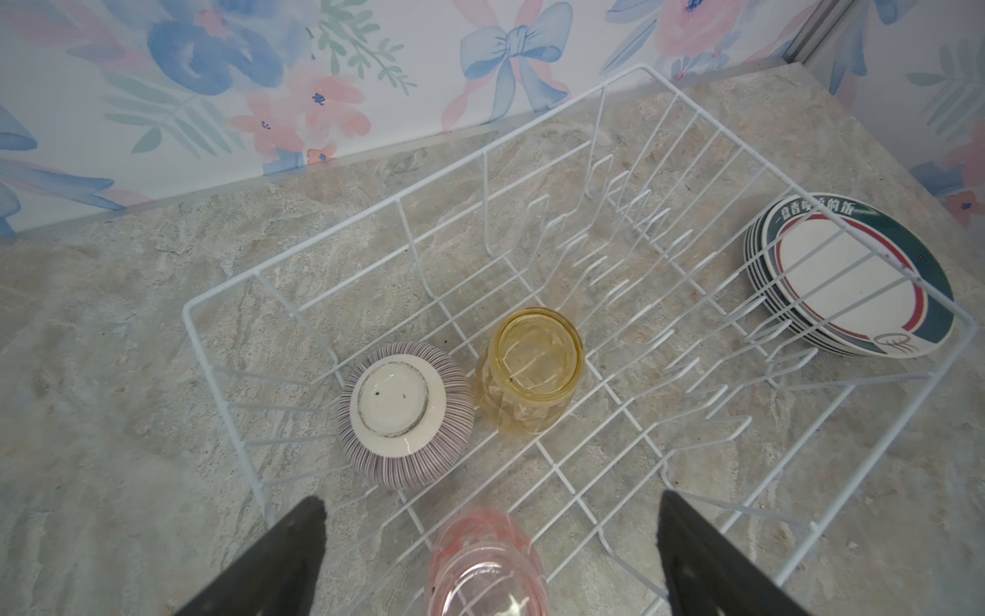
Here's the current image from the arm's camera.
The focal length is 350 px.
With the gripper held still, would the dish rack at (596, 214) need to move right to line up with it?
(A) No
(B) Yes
A
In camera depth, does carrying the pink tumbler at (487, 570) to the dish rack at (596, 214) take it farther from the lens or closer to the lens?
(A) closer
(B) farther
B
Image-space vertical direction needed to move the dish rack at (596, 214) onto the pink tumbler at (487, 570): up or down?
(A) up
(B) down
B
